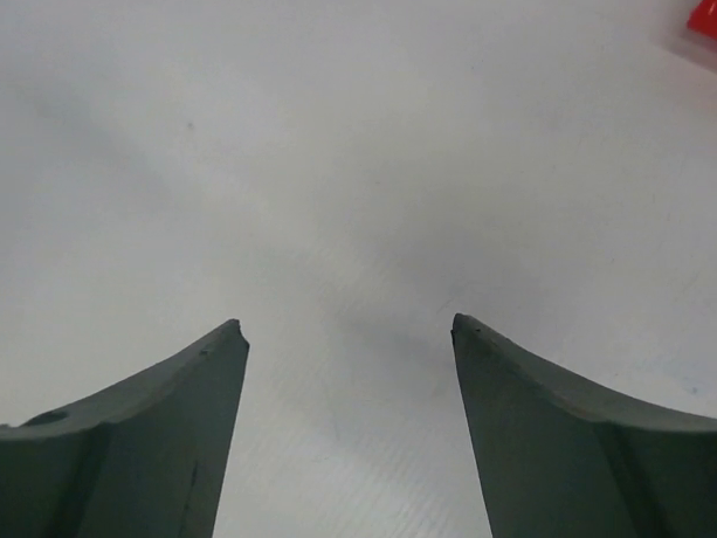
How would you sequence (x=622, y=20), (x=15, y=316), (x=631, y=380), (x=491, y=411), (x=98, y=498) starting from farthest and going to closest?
(x=15, y=316) → (x=622, y=20) → (x=631, y=380) → (x=491, y=411) → (x=98, y=498)

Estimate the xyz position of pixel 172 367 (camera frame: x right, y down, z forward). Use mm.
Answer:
(-41, 22, 101)

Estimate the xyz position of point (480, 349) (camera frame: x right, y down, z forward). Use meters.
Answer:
(0.032, 0.021, 0.122)

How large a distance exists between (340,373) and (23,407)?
21.6 centimetres

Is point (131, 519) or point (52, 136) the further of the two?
point (52, 136)

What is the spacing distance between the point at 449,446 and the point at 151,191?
235 millimetres

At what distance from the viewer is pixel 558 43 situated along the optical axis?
0.243m

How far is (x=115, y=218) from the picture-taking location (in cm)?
29.5

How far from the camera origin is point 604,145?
231 millimetres

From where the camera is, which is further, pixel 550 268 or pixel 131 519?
pixel 550 268

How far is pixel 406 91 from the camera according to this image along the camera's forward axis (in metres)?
0.259

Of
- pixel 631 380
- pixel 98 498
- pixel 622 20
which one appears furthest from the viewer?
pixel 622 20

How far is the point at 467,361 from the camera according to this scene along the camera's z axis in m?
0.135

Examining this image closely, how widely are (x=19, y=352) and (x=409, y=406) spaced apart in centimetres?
26.1

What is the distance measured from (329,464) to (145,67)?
28.1cm

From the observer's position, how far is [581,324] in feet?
0.727

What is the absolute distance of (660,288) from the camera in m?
0.216

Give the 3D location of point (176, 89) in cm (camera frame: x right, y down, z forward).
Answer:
(-12.0, -11.8, 29.8)

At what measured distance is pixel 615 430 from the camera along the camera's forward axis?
6.0 cm

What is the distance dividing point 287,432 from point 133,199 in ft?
0.583

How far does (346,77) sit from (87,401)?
0.235 meters

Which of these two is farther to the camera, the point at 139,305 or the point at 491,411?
the point at 139,305

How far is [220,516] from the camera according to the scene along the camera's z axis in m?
0.250
